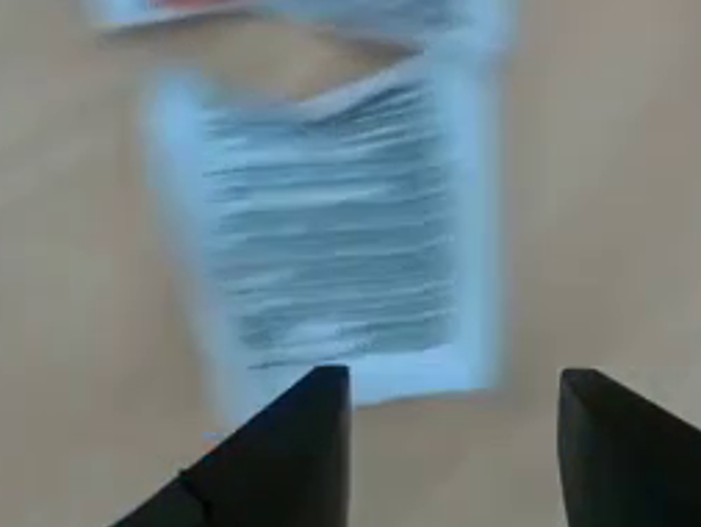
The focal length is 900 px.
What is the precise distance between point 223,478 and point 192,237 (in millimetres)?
61

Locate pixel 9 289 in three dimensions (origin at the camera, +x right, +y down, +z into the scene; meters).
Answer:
(-0.050, 0.004, 0.131)

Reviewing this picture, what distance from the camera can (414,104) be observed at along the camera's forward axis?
0.134 m

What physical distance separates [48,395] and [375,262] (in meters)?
0.053

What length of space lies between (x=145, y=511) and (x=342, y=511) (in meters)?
0.036

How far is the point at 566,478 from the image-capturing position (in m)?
0.100

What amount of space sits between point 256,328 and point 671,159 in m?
0.073

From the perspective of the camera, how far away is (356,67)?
13.6 centimetres

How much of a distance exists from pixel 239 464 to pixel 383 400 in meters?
0.063

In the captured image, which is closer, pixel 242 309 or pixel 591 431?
pixel 591 431

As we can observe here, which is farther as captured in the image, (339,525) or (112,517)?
(112,517)

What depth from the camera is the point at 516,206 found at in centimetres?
14.2

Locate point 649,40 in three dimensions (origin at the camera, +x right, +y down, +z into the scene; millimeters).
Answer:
(48, -36, 145)

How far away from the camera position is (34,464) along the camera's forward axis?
13.3 cm

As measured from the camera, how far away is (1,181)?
0.130 metres

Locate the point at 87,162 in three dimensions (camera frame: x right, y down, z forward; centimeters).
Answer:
(-3.9, -1.5, 13.2)

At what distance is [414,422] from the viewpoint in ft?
0.466

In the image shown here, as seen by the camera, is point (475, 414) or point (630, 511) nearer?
point (630, 511)

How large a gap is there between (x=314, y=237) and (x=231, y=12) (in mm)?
36

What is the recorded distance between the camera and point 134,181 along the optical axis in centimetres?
13.3

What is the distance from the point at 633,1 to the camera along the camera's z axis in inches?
5.69
